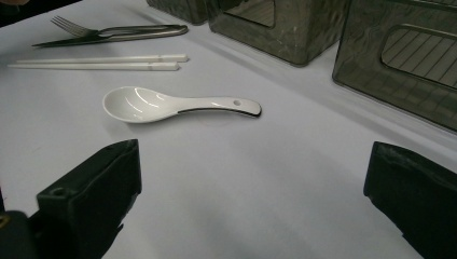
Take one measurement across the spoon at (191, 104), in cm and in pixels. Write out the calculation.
Physical size ≈ 13.1 cm
Endpoints: (104, 104), (258, 104)
Size in pixels = 258 - 104 = 154 px
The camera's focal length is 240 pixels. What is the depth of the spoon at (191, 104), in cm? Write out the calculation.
Distance from the camera = focal length · physical size / size in pixels = 240 · 13.1 / 154 = 20.4 cm
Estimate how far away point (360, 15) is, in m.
0.164
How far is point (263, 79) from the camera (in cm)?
22.3
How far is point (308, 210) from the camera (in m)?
0.137
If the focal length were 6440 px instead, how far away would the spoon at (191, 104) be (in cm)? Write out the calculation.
Distance from the camera = focal length · physical size / size in pixels = 6440 · 13.1 / 154 = 547.8 cm
